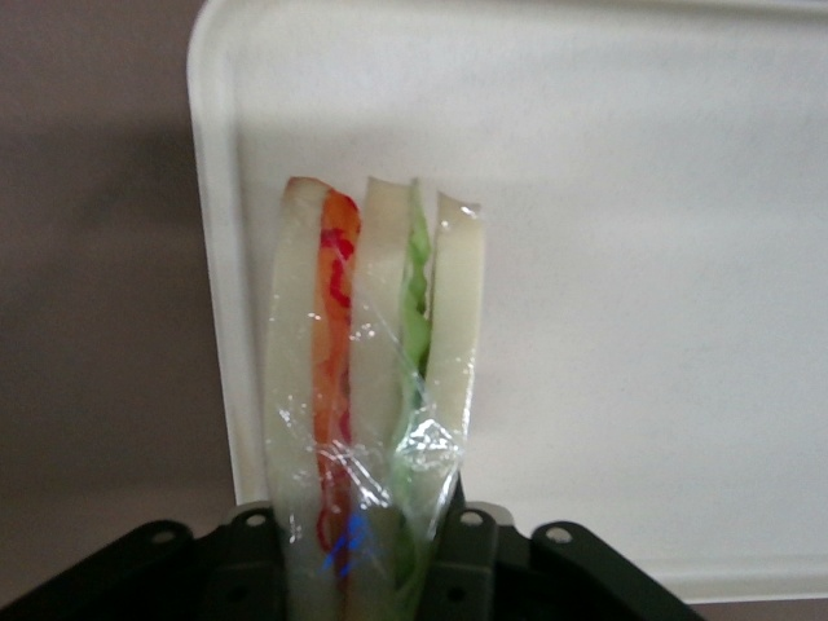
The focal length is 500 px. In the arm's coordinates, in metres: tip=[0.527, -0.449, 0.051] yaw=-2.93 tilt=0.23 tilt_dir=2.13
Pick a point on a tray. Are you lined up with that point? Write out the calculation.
Tray: at (637, 142)
Where the gripper would land: (377, 399)
Gap right in the picture ~ 0.095 m
Gap up in the picture ~ 0.099 m
Picture right, in the arm's axes = (cos(yaw), sin(yaw)) = (cos(-2.93), sin(-2.93)) = (-0.978, -0.210)
Picture up, in the arm's axes = (-sin(yaw), cos(yaw)) = (0.210, -0.978)
Move = gap right * picture right + gap up * picture up = 0.095 * (-0.978, -0.210) + 0.099 * (0.210, -0.978) = (-0.072, -0.117) m
Goal = tip + move = (0.527, -0.449) + (-0.072, -0.117) = (0.455, -0.566) m
Distance to move = sqrt((-0.072)**2 + (-0.117)**2) = 0.137 m
Lined up (within 0.02 m)? 0.137 >= 0.02, so no
